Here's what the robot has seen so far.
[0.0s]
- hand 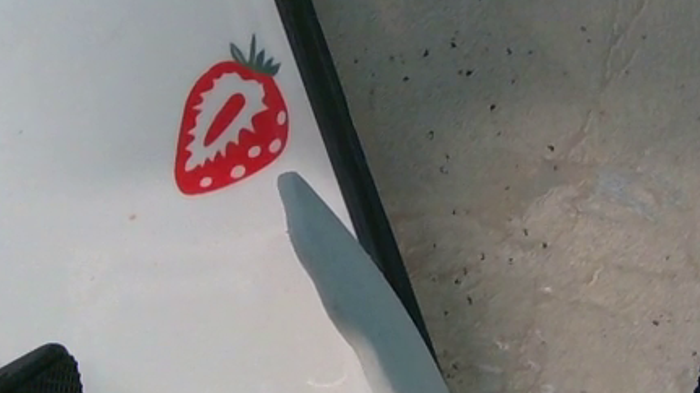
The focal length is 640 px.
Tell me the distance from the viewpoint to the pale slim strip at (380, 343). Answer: 12.2cm or so.
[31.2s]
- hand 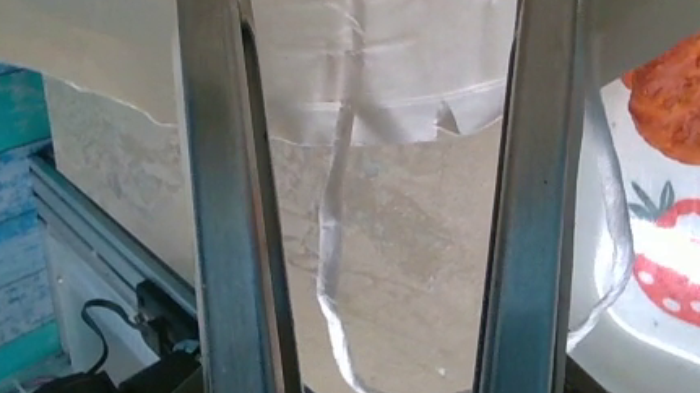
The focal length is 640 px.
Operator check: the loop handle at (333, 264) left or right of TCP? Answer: Left, I think.
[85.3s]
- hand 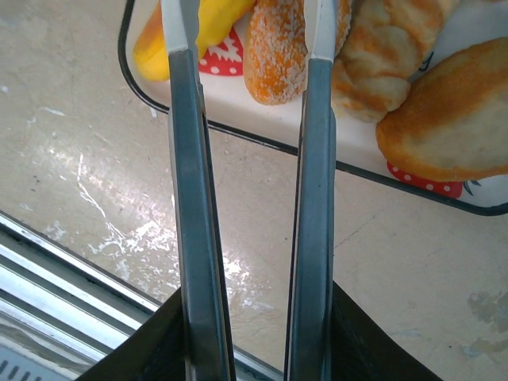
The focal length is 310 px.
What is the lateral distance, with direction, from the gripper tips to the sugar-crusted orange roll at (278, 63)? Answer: 1.2cm to the right or so.
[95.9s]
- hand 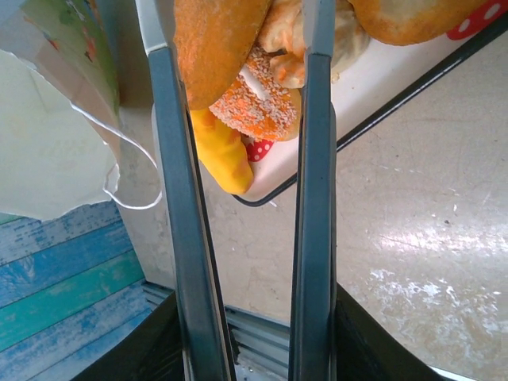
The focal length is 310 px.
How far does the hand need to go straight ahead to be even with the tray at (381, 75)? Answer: 12.9cm or so.
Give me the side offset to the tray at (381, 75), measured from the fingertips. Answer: Roughly 7.4cm to the right for the tray at (381, 75).
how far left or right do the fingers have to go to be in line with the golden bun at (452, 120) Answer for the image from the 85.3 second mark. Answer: Just about 12.7cm to the right.
